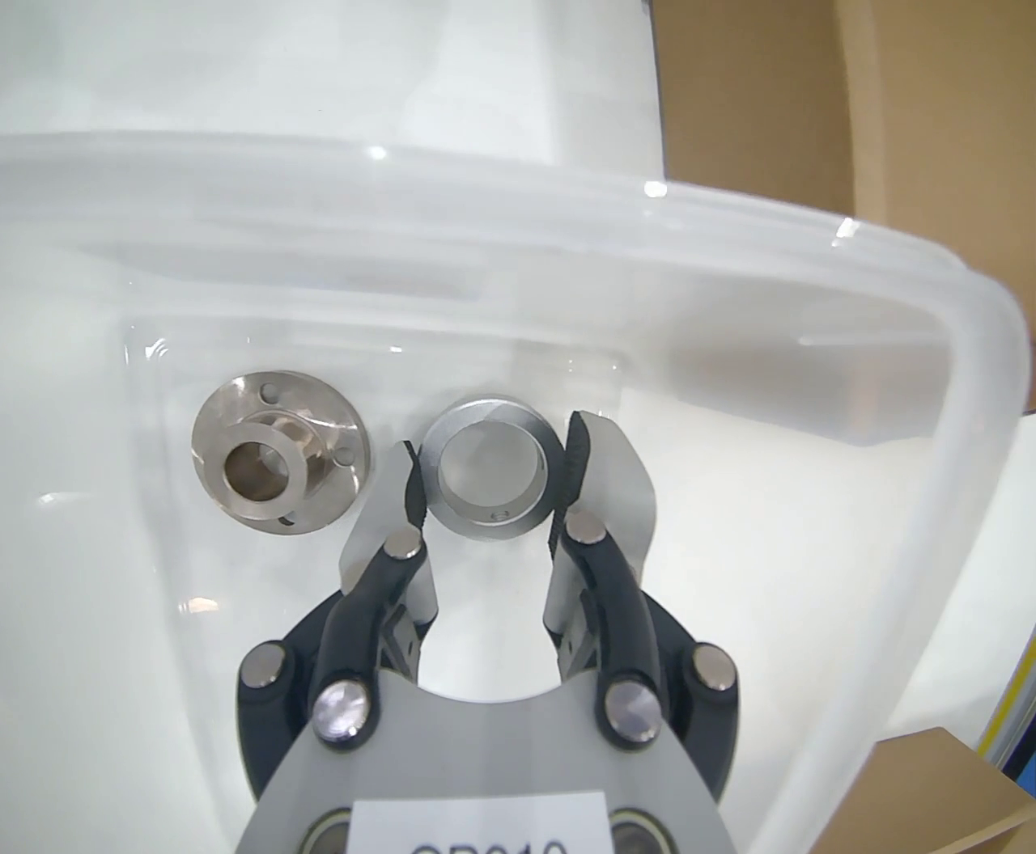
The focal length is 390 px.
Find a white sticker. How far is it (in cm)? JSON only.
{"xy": [570, 822], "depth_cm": 4.7}
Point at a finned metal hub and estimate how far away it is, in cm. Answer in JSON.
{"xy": [278, 446], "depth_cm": 12.2}
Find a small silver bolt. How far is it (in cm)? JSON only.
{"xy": [631, 703], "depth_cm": 5.6}
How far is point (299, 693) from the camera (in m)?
0.066
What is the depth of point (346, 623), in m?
0.069
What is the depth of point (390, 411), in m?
0.141
